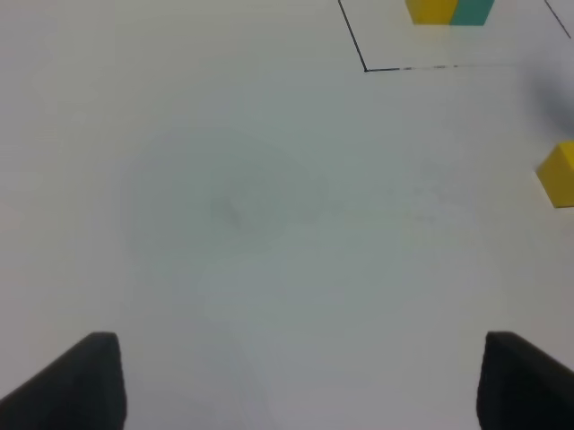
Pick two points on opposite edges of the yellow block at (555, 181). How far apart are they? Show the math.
Actual size ≈ 4.8 cm
Edge pixels: (555, 147), (555, 206)
Size in the image = 206 − 147 = 59 px
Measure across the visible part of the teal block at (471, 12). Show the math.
Actual size ≈ 3.5 cm
Edge pixels: (455, 12), (489, 12)
Size in the image = 489 − 455 = 34 px
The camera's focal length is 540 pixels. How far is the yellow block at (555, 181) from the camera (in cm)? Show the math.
Depth = focal length × actual size / size in the image = 540 × 4.8 / 59 = 43.9 cm
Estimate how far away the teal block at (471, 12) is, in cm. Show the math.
Depth = focal length × actual size / size in the image = 540 × 3.5 / 34 = 55.6 cm
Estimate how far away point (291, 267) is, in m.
0.388
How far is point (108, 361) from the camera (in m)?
0.111
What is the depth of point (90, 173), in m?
0.414
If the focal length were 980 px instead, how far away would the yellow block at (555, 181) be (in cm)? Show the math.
Depth = focal length × actual size / size in the image = 980 × 4.8 / 59 = 79.7 cm
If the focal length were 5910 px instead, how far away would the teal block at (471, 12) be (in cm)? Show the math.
Depth = focal length × actual size / size in the image = 5910 × 3.5 / 34 = 608.4 cm
